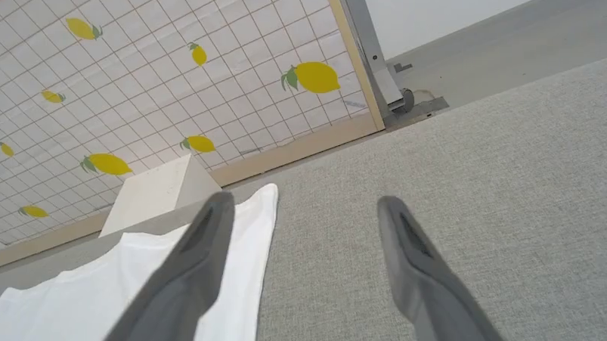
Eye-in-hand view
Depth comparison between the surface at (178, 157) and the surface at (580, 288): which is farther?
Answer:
the surface at (178, 157)
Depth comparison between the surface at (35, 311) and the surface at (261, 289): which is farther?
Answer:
the surface at (35, 311)
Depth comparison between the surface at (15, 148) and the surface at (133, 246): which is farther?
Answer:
the surface at (15, 148)
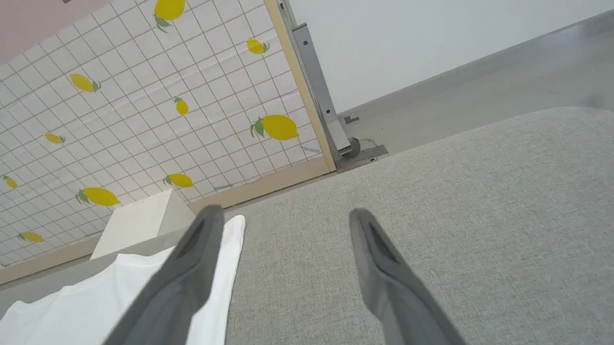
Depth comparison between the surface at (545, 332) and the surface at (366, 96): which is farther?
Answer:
the surface at (366, 96)
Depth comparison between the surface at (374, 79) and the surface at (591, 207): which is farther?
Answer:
the surface at (374, 79)
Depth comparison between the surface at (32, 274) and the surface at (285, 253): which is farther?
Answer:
the surface at (32, 274)
